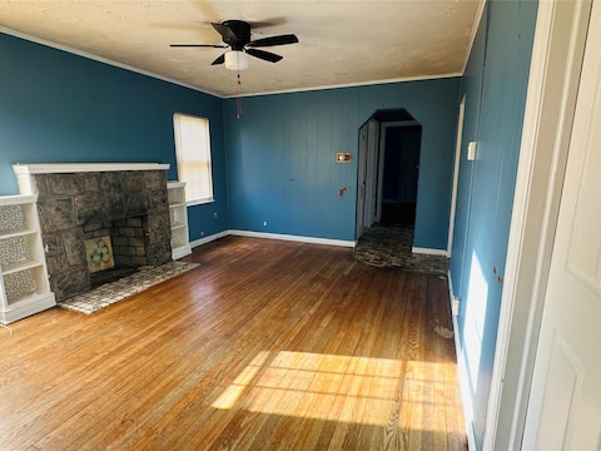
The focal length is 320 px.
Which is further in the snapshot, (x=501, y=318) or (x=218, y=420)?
(x=218, y=420)

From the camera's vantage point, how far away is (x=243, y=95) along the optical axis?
577 cm

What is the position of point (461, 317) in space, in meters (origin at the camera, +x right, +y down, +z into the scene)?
(1.25, 0.72, 2.57)

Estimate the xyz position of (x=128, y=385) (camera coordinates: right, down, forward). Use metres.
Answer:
(-1.16, 1.07, 2.14)

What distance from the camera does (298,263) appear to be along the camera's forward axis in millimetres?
4689

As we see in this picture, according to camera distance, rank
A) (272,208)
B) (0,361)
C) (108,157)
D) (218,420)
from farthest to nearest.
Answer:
(272,208)
(108,157)
(0,361)
(218,420)

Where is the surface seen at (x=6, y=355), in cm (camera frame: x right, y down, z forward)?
(-227, 100, 242)

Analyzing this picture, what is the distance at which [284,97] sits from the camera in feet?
18.2

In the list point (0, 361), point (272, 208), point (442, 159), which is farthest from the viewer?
point (272, 208)

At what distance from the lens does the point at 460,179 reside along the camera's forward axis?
3880mm

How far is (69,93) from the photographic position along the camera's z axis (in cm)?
343

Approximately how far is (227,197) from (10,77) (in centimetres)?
370

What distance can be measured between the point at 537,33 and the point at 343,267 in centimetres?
369

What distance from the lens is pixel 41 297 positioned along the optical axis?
3.14 meters

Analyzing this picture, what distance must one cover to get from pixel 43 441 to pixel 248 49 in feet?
10.7

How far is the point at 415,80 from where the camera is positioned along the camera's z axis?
4.77m

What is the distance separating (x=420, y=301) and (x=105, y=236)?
4.07 m

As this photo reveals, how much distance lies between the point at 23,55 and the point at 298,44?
265cm

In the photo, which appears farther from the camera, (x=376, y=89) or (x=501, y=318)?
(x=376, y=89)

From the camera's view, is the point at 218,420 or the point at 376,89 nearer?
the point at 218,420

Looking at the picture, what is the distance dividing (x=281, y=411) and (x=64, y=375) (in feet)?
5.12

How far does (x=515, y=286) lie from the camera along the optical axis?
116 centimetres

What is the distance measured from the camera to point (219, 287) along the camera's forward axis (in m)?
3.76
